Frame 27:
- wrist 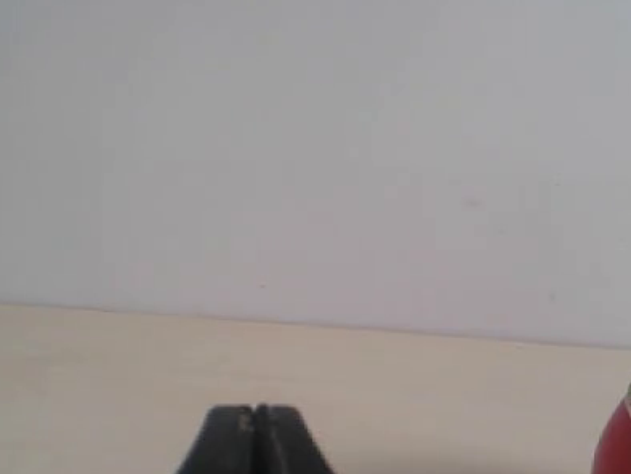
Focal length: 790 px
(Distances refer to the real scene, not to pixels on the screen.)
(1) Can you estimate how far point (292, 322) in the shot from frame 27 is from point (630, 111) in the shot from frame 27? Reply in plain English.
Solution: Measured point to point, point (630, 111) in the shot from frame 27 and point (292, 322) in the shot from frame 27 are 11.5 inches apart.
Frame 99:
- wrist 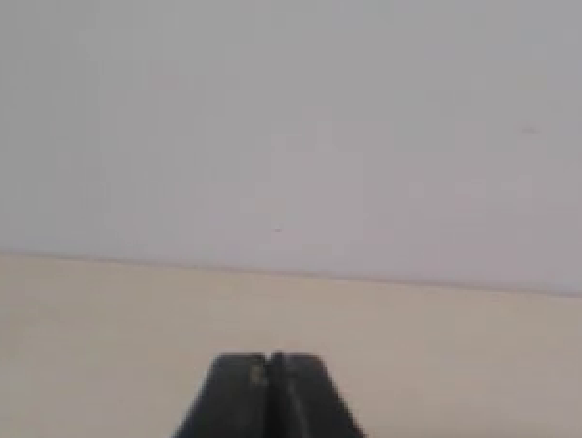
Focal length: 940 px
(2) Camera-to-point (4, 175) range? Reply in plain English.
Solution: Point (4, 175) is at a depth of 24.8 inches.
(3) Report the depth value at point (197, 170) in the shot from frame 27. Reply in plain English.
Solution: The range from the camera to point (197, 170) in the shot from frame 27 is 23.2 inches.
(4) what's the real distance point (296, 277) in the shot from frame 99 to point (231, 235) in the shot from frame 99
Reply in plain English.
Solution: The distance from point (296, 277) in the shot from frame 99 to point (231, 235) in the shot from frame 99 is 2.1 inches.
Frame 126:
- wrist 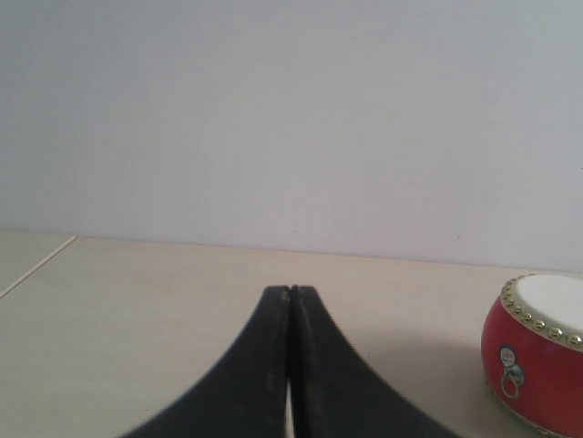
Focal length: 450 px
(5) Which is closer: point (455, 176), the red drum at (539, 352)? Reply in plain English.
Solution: When point (455, 176) and the red drum at (539, 352) are compared by distance to the camera, the closer is the red drum at (539, 352).
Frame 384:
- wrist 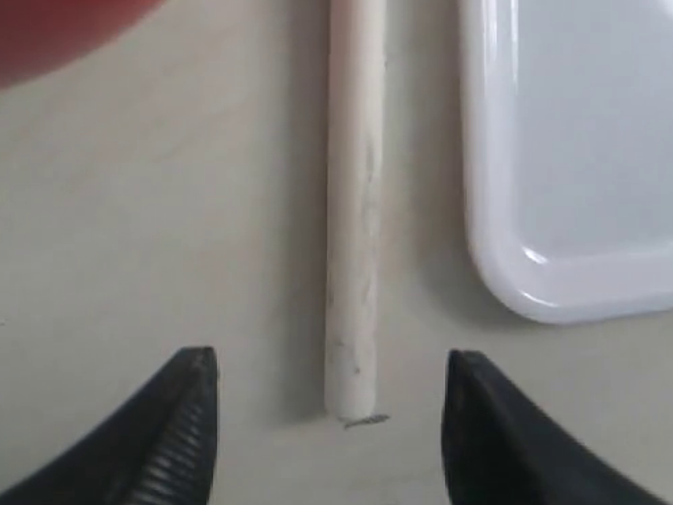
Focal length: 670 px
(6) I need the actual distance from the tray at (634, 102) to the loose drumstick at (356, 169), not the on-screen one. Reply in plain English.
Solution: A straight line from the tray at (634, 102) to the loose drumstick at (356, 169) would be 3.2 inches long.
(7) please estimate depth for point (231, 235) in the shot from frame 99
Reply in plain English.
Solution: The camera is separated from point (231, 235) in the shot from frame 99 by 25.2 inches.
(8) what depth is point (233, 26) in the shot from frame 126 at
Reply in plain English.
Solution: Point (233, 26) in the shot from frame 126 lies at roughly 20.7 inches from the camera.
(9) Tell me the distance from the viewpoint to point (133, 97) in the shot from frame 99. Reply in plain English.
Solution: Point (133, 97) in the shot from frame 99 lies at roughly 23.5 inches from the camera.
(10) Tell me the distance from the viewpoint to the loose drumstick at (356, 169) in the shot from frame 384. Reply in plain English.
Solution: The camera sees the loose drumstick at (356, 169) in the shot from frame 384 at a depth of 6.9 inches.
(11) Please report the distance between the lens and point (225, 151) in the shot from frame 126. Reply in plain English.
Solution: In camera coordinates, point (225, 151) in the shot from frame 126 has a depth of 23.3 inches.
